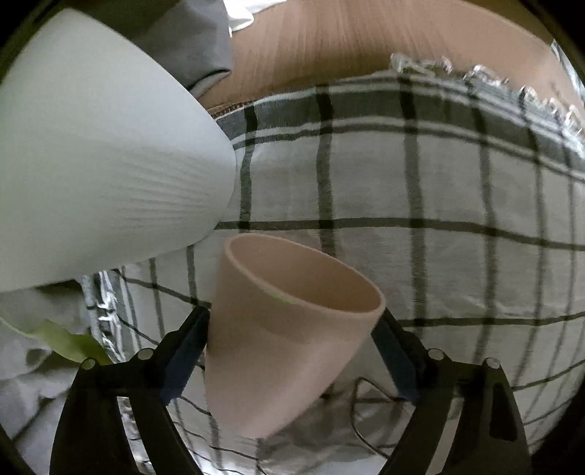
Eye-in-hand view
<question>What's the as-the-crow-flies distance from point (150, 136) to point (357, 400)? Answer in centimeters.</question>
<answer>19.2 centimeters</answer>
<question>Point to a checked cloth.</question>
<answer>(420, 190)</answer>
